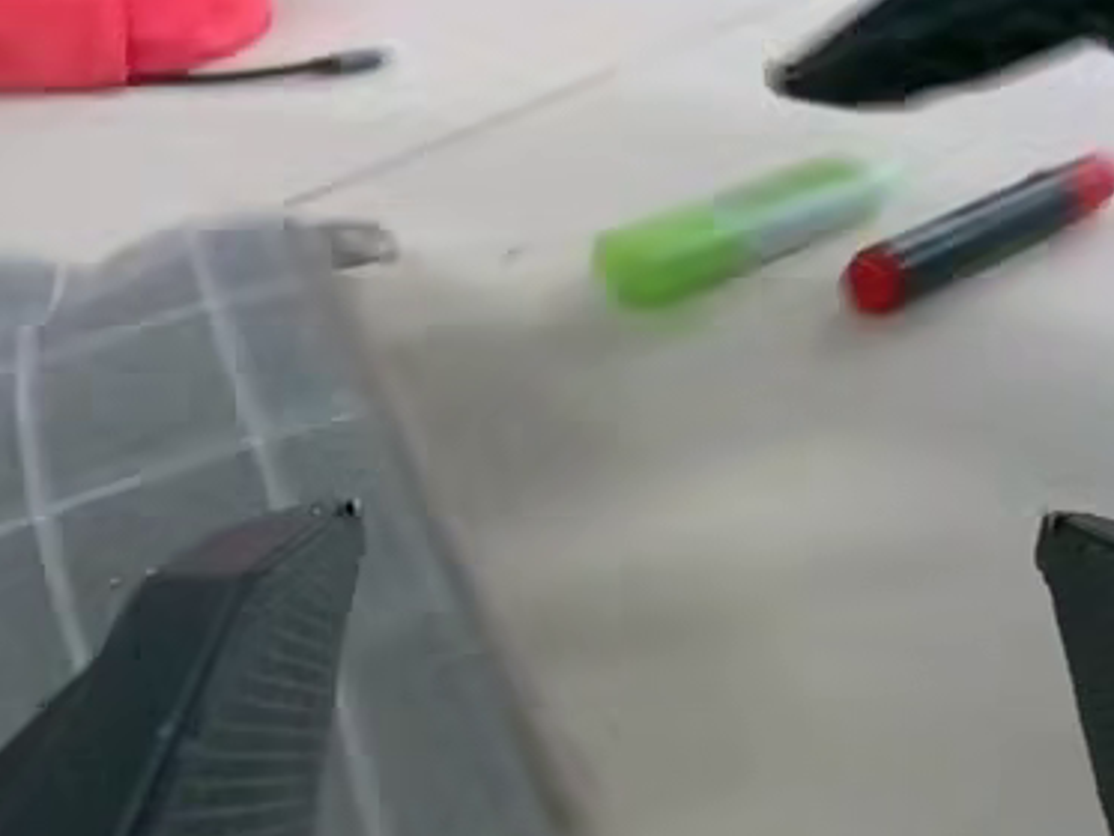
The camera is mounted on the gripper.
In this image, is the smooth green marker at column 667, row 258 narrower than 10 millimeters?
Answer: Nope
